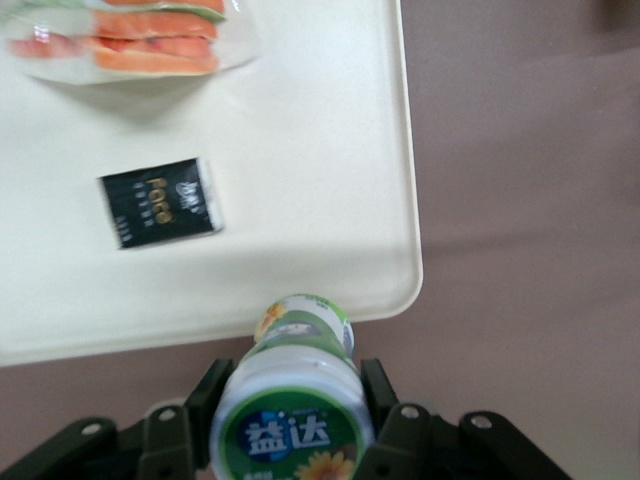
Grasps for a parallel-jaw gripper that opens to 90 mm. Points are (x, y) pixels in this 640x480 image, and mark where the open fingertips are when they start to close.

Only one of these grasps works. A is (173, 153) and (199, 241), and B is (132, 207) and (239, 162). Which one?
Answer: A

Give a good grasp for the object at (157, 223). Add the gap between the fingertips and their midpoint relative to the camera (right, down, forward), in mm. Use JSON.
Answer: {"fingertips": [[154, 151], [180, 249]], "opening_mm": 76, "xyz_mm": [-119, -30, 293]}

